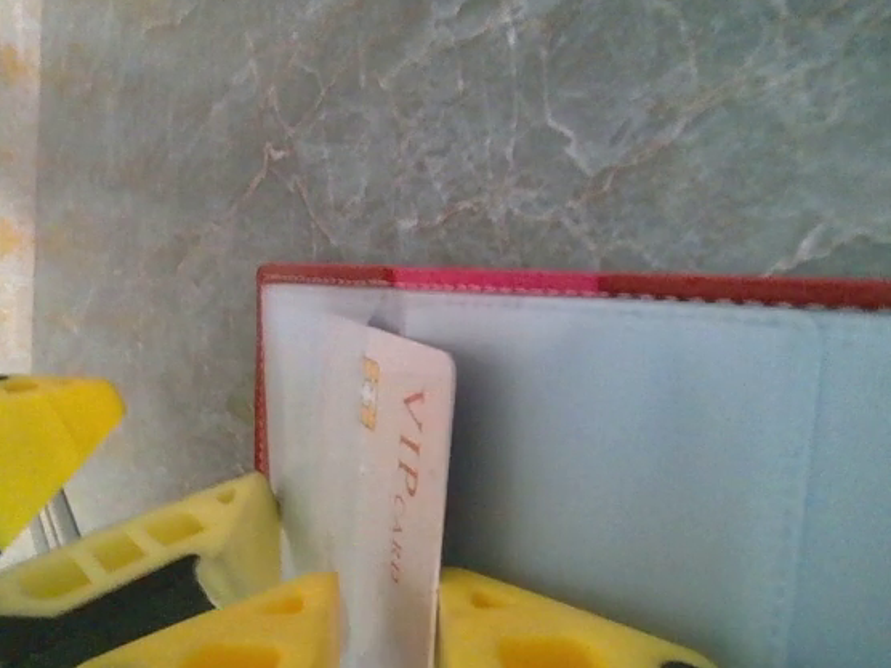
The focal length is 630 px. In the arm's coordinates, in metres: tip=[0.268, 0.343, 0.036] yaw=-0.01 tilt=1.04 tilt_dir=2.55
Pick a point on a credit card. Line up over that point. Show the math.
Credit card: at (403, 449)
Going straight down, the gripper lands at: (390, 596)
Gap right in the image ~ 0.005 m
Gap up in the image ~ 0.022 m
Image right, in the arm's axes = (cos(yaw), sin(yaw)) = (cos(-0.01), sin(-0.01)) = (1.000, -0.010)
Image up, in the arm's axes = (-sin(yaw), cos(yaw)) = (0.010, 1.000)
Move = gap right * image right + gap up * image up = 0.005 * (1.000, -0.010) + 0.022 * (0.010, 1.000) = (0.005, 0.022) m
Goal = tip + move = (0.268, 0.343) + (0.005, 0.022) = (0.273, 0.365) m
Length of the move = sqrt(0.005**2 + 0.022**2) = 0.023 m
Already lined up (within 0.02 m)? 0.023 >= 0.02, so no
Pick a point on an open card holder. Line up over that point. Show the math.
Open card holder: at (635, 449)
Going straight down, the gripper lands at: (390, 596)
Gap right in the image ~ 0.034 m
Gap up in the image ~ 0.023 m
Image right, in the arm's axes = (cos(yaw), sin(yaw)) = (cos(-0.01), sin(-0.01)) = (1.000, -0.010)
Image up, in the arm's axes = (-sin(yaw), cos(yaw)) = (0.010, 1.000)
Move = gap right * image right + gap up * image up = 0.034 * (1.000, -0.010) + 0.023 * (0.010, 1.000) = (0.034, 0.023) m
Goal = tip + move = (0.268, 0.343) + (0.034, 0.023) = (0.302, 0.366) m
Length of the move = sqrt(0.034**2 + 0.023**2) = 0.041 m
Already lined up (within 0.02 m)? 0.041 >= 0.02, so no
